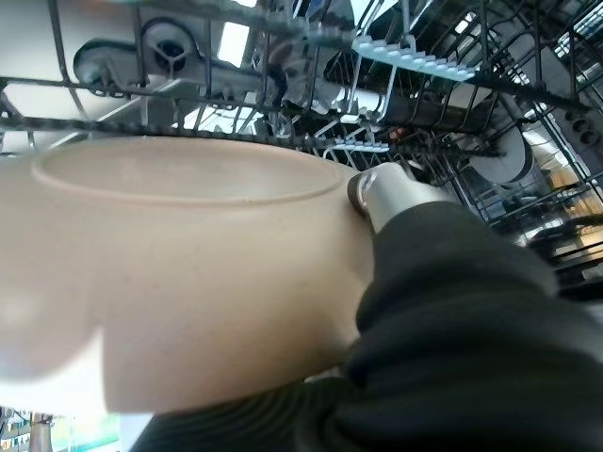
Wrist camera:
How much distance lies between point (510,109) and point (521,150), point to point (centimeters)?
Around 4.6 cm, point to point.
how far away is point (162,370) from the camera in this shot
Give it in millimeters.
The depth is 67 mm.
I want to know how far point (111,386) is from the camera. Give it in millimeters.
Maybe 67 mm.
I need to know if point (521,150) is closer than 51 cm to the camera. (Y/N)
Y
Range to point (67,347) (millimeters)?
67 mm from the camera.
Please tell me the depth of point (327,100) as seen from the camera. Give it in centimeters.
It's 24.1 cm away.
